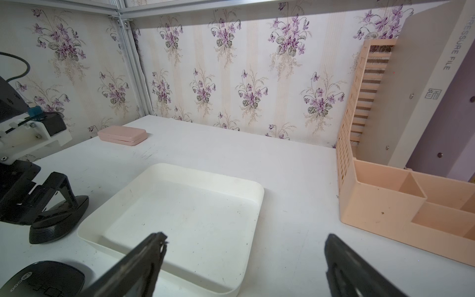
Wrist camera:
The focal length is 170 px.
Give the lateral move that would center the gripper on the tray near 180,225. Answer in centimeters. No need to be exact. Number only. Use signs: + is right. -11
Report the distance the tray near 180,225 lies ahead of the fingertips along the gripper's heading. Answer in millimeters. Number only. 148
